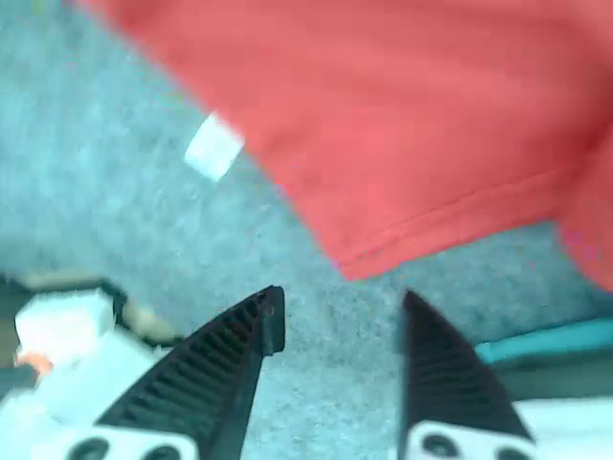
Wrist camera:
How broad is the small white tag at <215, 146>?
roughly 0.017 metres
